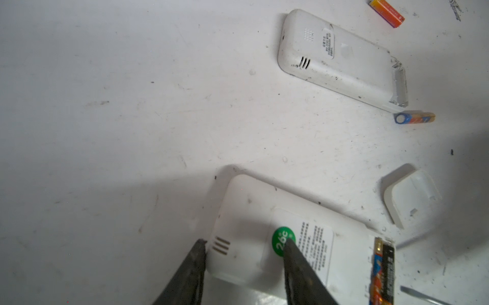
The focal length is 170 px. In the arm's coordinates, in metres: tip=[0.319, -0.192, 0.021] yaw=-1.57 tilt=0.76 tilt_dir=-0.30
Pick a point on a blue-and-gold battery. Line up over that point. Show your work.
Blue-and-gold battery: at (403, 118)
Spot straight below the gripper: (242, 247)
Gap right in the picture ~ 0.157 m
Gap up in the picture ~ 0.092 m
Picture right, in the arm's axes = (cos(yaw), sin(yaw)) = (cos(-1.57), sin(-1.57)) = (0.001, -1.000)
Picture up, in the arm's axes = (-sin(yaw), cos(yaw)) = (1.000, 0.001)
Move = gap right * picture right + gap up * picture up = 0.157 * (0.001, -1.000) + 0.092 * (1.000, 0.001) = (0.092, -0.157) m
Target = tip + move = (0.319, -0.192) + (0.092, -0.157) = (0.411, -0.349) m
Distance to move = sqrt(0.092**2 + (-0.157)**2) = 0.182 m
Already lined up (within 0.02 m)? 0.182 >= 0.02, so no
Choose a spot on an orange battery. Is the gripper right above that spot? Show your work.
Orange battery: at (394, 20)
Spot straight below the gripper: (242, 247)
Gap right in the picture ~ 0.181 m
Gap up in the picture ~ 0.206 m
Picture right, in the arm's axes = (cos(yaw), sin(yaw)) = (cos(-1.57), sin(-1.57)) = (0.001, -1.000)
Picture up, in the arm's axes = (-sin(yaw), cos(yaw)) = (1.000, 0.001)
Move = gap right * picture right + gap up * picture up = 0.181 * (0.001, -1.000) + 0.206 * (1.000, 0.001) = (0.206, -0.181) m
Target = tip + move = (0.319, -0.192) + (0.206, -0.181) = (0.525, -0.373) m
Distance to move = sqrt(0.206**2 + (-0.181)**2) = 0.274 m
Lined up (within 0.02 m)? 0.274 >= 0.02, so no
